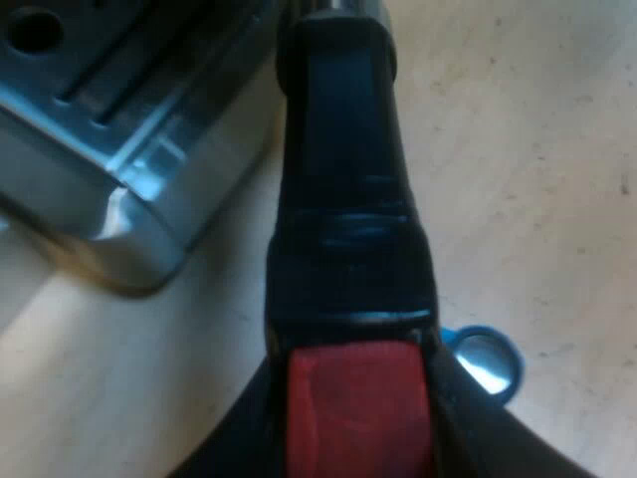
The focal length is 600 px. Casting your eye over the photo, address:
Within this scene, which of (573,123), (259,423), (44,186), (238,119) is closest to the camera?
(259,423)

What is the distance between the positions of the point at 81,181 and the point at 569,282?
0.201 meters

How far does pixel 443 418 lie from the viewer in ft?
0.295

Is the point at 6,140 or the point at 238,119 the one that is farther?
the point at 238,119

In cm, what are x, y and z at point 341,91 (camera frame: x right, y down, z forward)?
(0.3, -3.1, 11.4)

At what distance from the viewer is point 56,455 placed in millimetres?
222

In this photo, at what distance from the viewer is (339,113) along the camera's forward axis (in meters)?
0.111

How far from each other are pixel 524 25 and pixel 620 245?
123 millimetres

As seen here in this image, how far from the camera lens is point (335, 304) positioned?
0.294 feet

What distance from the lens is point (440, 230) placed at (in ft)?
0.878

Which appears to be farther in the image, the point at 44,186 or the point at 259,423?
the point at 44,186

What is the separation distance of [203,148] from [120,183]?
32mm

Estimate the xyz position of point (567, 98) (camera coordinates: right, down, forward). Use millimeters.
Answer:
(118, -77, 298)

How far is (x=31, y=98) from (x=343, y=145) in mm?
146

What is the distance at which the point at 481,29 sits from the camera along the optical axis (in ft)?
1.006

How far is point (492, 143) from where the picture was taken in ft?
0.935

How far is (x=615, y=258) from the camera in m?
0.272

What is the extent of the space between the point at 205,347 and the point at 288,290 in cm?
15.8

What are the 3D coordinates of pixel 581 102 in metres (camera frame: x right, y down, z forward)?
(0.125, -0.075, 0.298)

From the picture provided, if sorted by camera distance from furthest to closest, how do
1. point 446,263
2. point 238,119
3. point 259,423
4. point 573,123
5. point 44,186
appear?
point 573,123, point 446,263, point 238,119, point 44,186, point 259,423

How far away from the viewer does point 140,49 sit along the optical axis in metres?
0.216

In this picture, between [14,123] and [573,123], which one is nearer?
[14,123]

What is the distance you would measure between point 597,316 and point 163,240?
18.3cm
